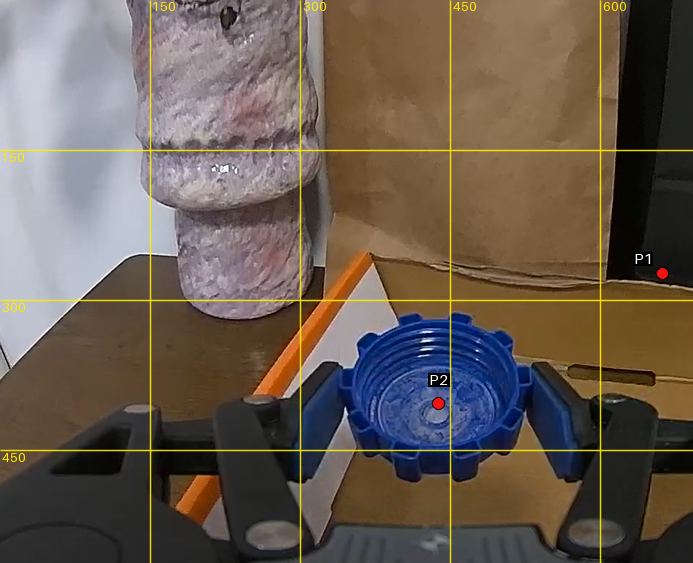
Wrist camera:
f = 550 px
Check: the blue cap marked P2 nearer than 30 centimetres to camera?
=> yes
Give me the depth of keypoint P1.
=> around 30.7 centimetres
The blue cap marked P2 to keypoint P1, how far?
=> around 23.8 centimetres
